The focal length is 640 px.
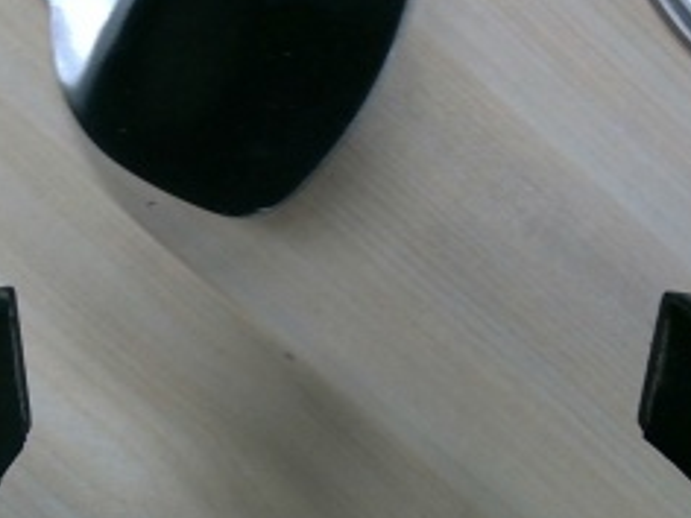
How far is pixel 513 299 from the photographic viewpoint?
16.5 centimetres

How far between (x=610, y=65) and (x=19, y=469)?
0.178 metres

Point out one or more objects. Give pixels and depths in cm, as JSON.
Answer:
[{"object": "spatula", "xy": [244, 51], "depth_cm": 15.5}]

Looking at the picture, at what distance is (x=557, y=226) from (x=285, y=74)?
7.9cm

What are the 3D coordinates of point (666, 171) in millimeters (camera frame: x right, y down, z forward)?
(82, -23, 174)

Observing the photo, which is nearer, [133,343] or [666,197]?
[133,343]

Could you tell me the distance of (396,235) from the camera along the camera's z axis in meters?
0.161

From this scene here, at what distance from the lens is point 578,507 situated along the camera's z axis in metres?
0.164

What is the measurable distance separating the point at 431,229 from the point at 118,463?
0.311 feet

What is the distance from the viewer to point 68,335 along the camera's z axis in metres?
0.145

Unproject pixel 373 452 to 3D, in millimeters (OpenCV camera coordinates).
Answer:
(6, 47, 156)

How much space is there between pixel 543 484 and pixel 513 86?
10.0 centimetres

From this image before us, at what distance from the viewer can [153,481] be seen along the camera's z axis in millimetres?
146

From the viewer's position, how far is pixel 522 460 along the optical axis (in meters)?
0.162

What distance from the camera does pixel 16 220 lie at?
0.144 m

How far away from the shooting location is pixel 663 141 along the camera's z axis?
6.87 inches
